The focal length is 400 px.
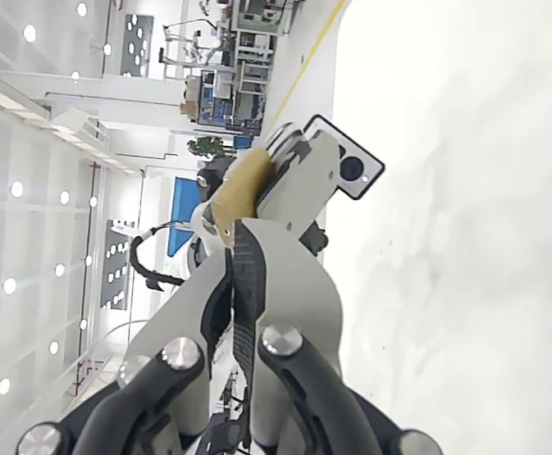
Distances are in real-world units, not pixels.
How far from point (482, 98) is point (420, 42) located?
0.119m

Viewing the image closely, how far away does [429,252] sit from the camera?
1.106 ft

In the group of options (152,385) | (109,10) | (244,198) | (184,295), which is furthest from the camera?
(109,10)

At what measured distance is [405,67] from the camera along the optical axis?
1.298 feet

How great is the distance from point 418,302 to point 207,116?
5043 millimetres

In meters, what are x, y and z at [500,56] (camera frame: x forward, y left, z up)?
(0.268, -0.138, 0.106)

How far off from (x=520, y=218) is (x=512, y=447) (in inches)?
5.08

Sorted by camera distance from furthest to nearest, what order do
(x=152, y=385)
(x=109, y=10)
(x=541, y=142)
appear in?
(x=109, y=10) → (x=541, y=142) → (x=152, y=385)

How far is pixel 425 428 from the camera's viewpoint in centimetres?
32.6

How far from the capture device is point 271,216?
0.595 feet

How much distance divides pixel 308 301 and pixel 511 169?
0.206 meters

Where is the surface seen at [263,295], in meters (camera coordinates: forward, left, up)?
(0.098, 0.003, -0.017)

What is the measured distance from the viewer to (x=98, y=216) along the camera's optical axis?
5806mm

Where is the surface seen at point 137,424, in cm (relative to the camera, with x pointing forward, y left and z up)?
(6.8, 2.5, -3.6)

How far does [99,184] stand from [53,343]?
8.266 feet

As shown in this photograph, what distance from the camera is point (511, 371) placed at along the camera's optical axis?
0.787 ft

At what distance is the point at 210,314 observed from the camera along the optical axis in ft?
0.323

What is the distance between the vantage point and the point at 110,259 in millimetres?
5715

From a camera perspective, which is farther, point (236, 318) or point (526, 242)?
point (526, 242)

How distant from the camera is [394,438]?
0.073 m

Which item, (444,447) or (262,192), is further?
(444,447)

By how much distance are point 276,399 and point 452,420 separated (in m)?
0.263

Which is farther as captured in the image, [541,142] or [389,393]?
[389,393]
